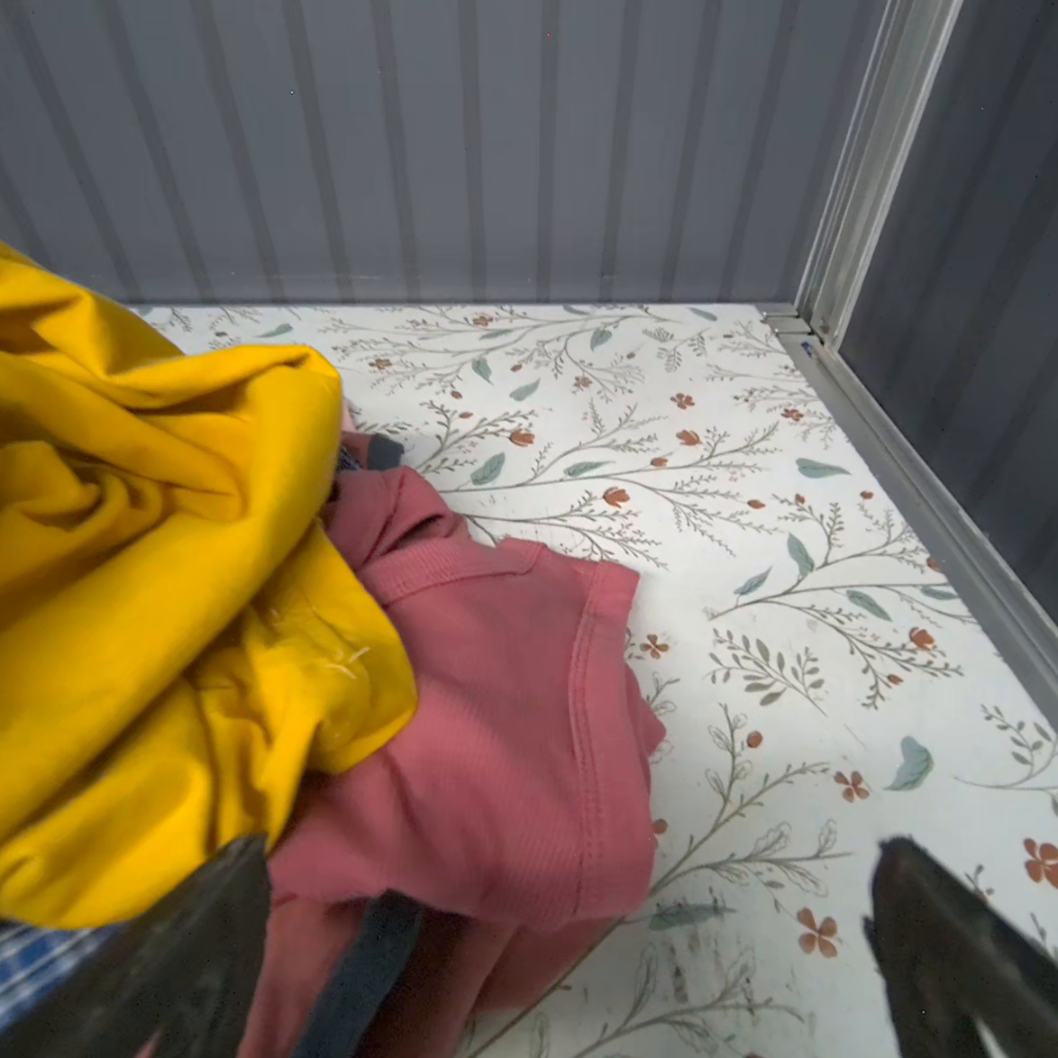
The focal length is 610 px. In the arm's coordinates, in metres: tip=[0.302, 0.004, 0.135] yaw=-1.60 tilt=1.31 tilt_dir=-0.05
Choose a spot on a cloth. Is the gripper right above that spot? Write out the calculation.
Cloth: at (494, 816)
Where the gripper would land: (542, 1048)
Error right in the picture ≈ -0.015 m
Error up in the picture ≈ 0.028 m
Picture right, in the arm's axes = (cos(yaw), sin(yaw)) = (cos(-1.60), sin(-1.60)) = (-0.029, -1.000)
Picture up, in the arm's axes = (-sin(yaw), cos(yaw)) = (1.000, -0.029)
Move = error right × picture right + error up × picture up = -0.015 × (-0.029, -1.000) + 0.028 × (1.000, -0.029) = (0.028, 0.014) m
Target = tip + move = (0.302, 0.004) + (0.028, 0.014) = (0.330, 0.018) m
Length of the move = √(0.028² + 0.014²) = 0.031 m
Lined up (within 0.02 m)? 0.031 ≥ 0.02, so no
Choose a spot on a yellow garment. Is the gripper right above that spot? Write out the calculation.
Yellow garment: at (68, 640)
Where the gripper would land: (542, 1048)
Error right in the picture ≈ -0.099 m
Error up in the picture ≈ 0.040 m
Picture right, in the arm's axes = (cos(yaw), sin(yaw)) = (cos(-1.60), sin(-1.60)) = (-0.029, -1.000)
Picture up, in the arm's axes = (-sin(yaw), cos(yaw)) = (1.000, -0.029)
Move = error right × picture right + error up × picture up = -0.099 × (-0.029, -1.000) + 0.040 × (1.000, -0.029) = (0.043, 0.098) m
Target = tip + move = (0.302, 0.004) + (0.043, 0.098) = (0.345, 0.102) m
Length of the move = √(0.043² + 0.098²) = 0.107 m
Lined up (within 0.02 m)? 0.107 ≥ 0.02, so no
